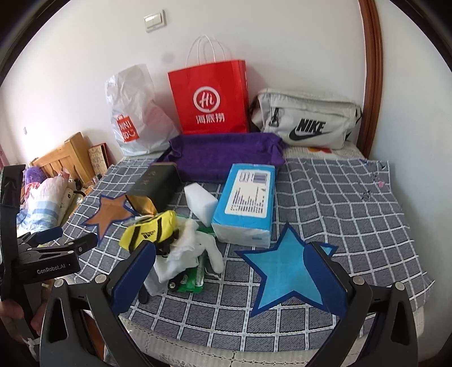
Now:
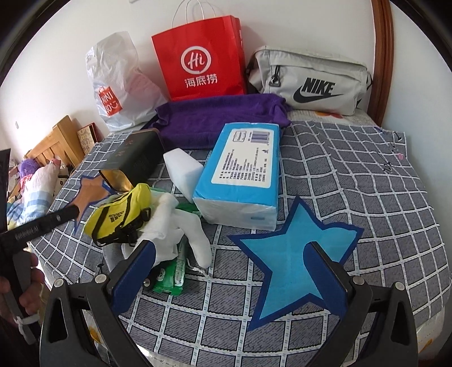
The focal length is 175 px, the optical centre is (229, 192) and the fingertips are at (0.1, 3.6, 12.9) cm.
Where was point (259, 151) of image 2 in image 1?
[259, 190]
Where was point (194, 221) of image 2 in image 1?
[211, 240]
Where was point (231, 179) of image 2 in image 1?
[239, 211]
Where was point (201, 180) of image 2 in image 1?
[217, 211]
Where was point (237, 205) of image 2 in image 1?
[243, 229]
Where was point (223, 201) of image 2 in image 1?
[233, 226]
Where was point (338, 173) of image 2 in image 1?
[320, 204]
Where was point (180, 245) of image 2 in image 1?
[200, 257]
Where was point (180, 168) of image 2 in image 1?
[200, 201]
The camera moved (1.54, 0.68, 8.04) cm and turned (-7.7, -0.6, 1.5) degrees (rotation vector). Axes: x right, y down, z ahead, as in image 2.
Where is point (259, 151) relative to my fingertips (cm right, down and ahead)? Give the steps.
Same point in image 1: (259, 190)
Lens distortion: too large to triangulate
Estimated depth ≈ 21.3 cm
Right of the camera ≈ 3.8 cm
Down from the camera ≈ -5.1 cm
Offset = (right, down, depth) − fingertips = (3.8, -5.1, 21.3) − (0.1, 3.6, 12.9) = (3.7, -8.7, 8.4) cm
Would the fingertips close on that exact spot? no
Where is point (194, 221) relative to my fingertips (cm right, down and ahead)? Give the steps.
Same point in image 1: (211, 240)
Lens distortion: small
With the camera's turn undone = (211, 240) rotated by (7.7, 0.6, -1.5) degrees = (214, 216)
Disparity in x = 214 − 194 = 20 px
Pixels from centre = 214 − 229 = -15 px
Depth = (focal length × move right − pixels from centre × move ahead) / disparity = (175 × 1.54 − (-15) × 8.04) / 20 = (269.5 − (-120.6)) / 20 = 390.1 / 20 = 19.5 cm
Right of the camera ≈ -4.1 cm
Down from the camera ≈ 3.4 cm
Offset = (right, down, depth) − fingertips = (-4.1, 3.4, 19.5) − (0.1, 3.6, 12.9) = (-4.2, -0.2, 6.6) cm
Would the fingertips close on that exact spot? no
